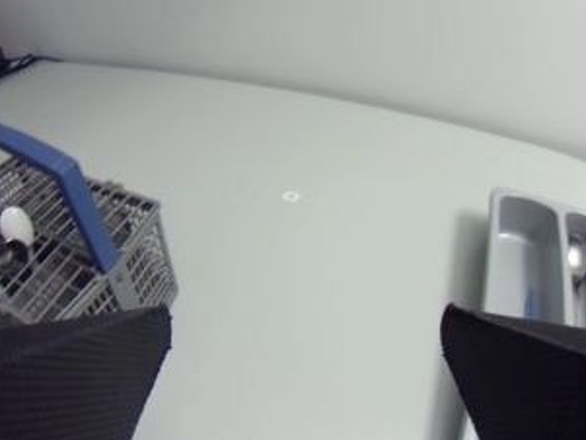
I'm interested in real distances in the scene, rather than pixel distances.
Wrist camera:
the point at 104,51 → the point at 347,372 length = 32.6 inches
the point at 170,357 distance to camera = 15.1 inches
the point at 201,20 observed depth = 28.9 inches
the point at 347,372 z distance from camera = 14.8 inches
the point at 427,306 camera distance = 16.8 inches
spatial distance the point at 170,357 to the point at 427,306 = 10.0 inches
the point at 18,431 ↔ the point at 201,20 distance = 31.4 inches
